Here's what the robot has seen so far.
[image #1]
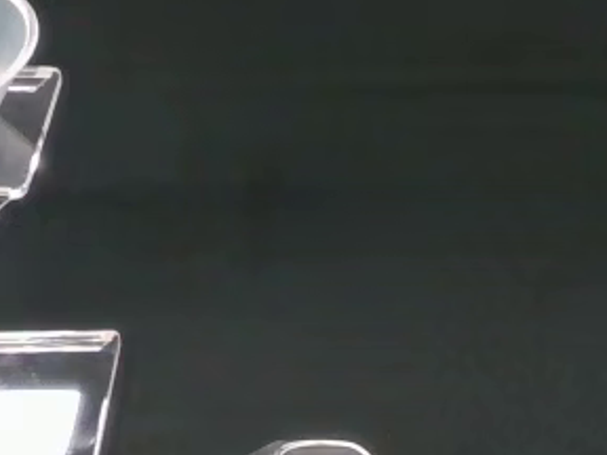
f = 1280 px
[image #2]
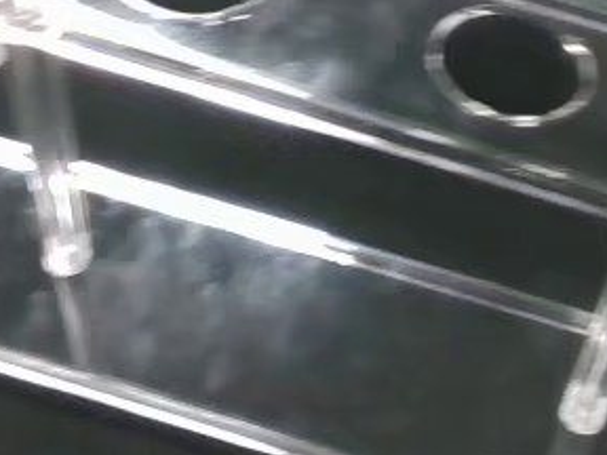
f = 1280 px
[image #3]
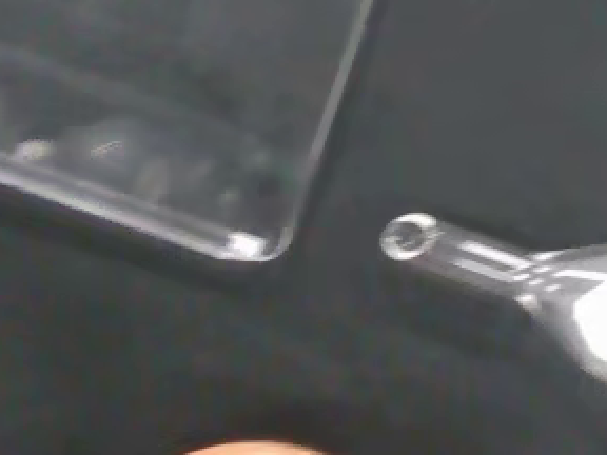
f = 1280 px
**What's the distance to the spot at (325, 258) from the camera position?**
0.31 meters

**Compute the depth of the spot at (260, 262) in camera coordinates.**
0.31 meters

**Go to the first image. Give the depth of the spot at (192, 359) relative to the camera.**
0.64 meters

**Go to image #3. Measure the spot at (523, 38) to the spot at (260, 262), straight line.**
0.09 meters

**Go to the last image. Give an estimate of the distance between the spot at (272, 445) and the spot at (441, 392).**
0.05 meters

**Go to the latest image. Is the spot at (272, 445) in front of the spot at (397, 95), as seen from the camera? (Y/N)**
Y

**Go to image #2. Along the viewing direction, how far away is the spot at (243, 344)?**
0.51 meters

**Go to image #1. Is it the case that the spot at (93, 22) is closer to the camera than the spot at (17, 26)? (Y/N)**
N

